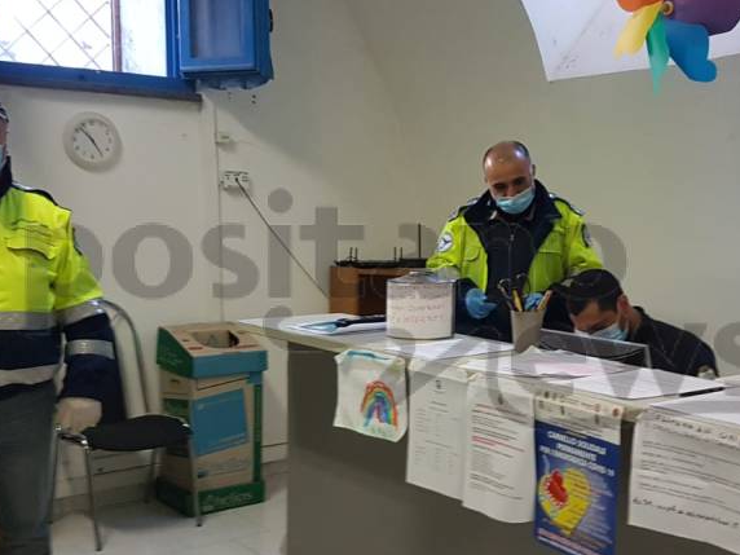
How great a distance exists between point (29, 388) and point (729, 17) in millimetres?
1949

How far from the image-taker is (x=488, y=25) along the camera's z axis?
381 cm

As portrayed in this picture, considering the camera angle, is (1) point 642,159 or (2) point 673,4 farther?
(1) point 642,159

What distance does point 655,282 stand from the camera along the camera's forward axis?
134 inches

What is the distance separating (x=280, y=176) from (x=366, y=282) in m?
0.68

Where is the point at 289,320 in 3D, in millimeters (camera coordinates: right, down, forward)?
(-230, 124, 2442)

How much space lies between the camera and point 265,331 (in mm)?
2230

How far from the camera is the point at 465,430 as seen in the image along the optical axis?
5.50ft

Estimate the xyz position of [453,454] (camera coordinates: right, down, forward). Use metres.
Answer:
(0.17, 0.36, 1.71)

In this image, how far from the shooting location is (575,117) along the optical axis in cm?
364

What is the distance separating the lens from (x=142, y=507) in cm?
377

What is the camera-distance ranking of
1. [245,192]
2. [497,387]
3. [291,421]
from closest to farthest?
[497,387] → [291,421] → [245,192]

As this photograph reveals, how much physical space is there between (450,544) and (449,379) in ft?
1.34

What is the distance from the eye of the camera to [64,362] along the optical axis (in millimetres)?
2452

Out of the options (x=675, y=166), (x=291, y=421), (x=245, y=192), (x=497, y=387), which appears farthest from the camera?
(x=245, y=192)

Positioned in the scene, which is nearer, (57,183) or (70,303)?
(70,303)

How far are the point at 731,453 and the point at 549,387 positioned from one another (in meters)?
0.39

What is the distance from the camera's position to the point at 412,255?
4.65 m

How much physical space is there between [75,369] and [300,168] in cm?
214

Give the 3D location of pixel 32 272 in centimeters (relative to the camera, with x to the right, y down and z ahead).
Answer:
(-89, -1, 231)

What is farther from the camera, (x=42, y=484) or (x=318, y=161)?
(x=318, y=161)

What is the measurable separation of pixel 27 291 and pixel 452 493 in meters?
1.28

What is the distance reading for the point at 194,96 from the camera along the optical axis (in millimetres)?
3939
